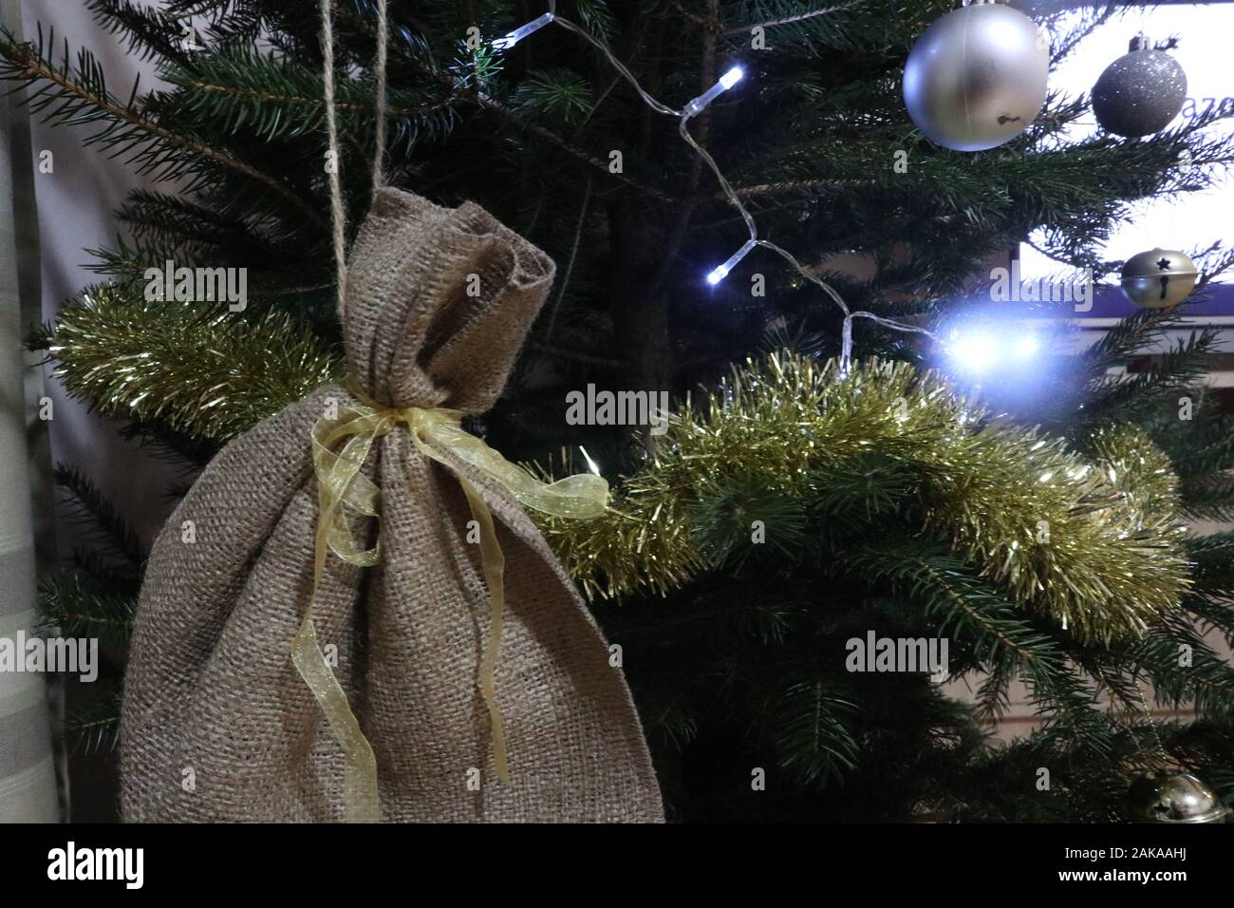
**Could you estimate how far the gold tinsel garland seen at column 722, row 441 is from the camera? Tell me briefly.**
Around 45.1 centimetres.

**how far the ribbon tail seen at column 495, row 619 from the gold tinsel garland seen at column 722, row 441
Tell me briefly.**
Straight line: 12.4 centimetres.

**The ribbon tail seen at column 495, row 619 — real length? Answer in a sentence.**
My estimate is 9.9 centimetres.

